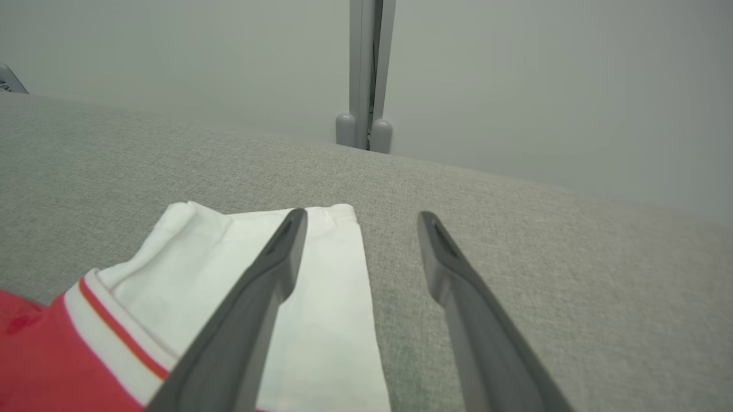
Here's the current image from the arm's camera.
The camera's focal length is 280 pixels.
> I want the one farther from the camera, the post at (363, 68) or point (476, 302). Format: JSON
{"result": "post at (363, 68)"}
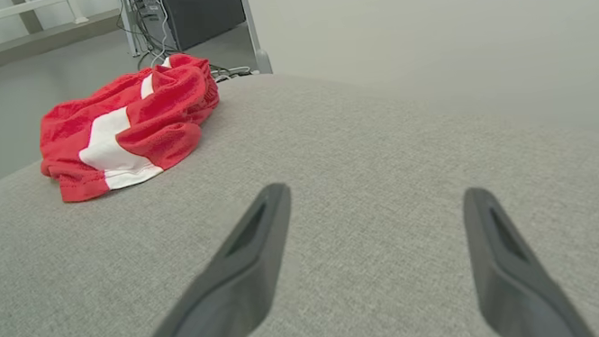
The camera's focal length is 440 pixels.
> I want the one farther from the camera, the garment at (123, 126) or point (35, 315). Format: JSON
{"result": "garment at (123, 126)"}
